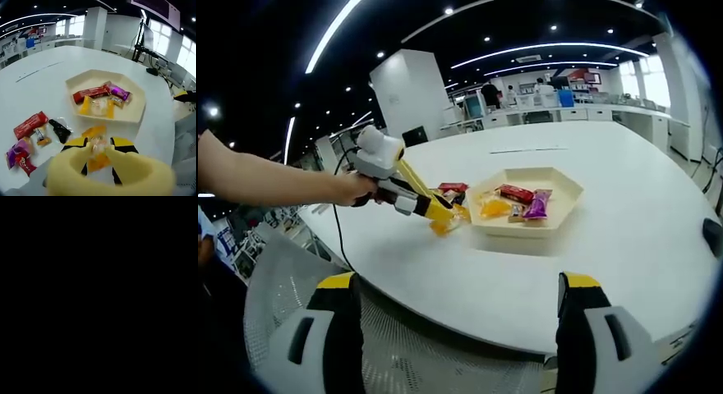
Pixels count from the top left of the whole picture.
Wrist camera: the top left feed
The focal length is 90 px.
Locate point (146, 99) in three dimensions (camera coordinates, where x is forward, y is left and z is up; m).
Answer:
(0.250, -0.159, -0.003)

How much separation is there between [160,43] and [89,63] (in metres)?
4.429

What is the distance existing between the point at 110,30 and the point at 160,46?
2777mm

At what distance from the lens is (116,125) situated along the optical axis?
167 millimetres

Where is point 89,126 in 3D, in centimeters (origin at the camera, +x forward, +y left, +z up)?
(15.8, 1.5, -5.5)

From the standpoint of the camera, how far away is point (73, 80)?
22.8 centimetres

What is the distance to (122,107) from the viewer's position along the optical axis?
0.203m

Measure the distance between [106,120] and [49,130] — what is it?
0.107 meters

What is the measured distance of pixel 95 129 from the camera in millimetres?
141

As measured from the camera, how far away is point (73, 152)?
6.7 cm

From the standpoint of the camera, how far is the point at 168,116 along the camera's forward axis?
0.201 m

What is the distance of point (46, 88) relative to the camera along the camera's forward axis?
0.232 meters

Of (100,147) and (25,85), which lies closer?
(100,147)

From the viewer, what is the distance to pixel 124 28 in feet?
10.468

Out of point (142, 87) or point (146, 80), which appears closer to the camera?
point (142, 87)

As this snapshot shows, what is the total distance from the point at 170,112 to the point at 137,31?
4585 mm

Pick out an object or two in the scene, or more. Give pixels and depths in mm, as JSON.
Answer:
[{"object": "orange-wrapped candy", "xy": [97, 152], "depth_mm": 109}, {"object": "red wrapper", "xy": [30, 124], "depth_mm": 123}, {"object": "purple wrapper", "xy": [117, 91], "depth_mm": 221}, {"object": "tray", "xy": [137, 107], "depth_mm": 202}]
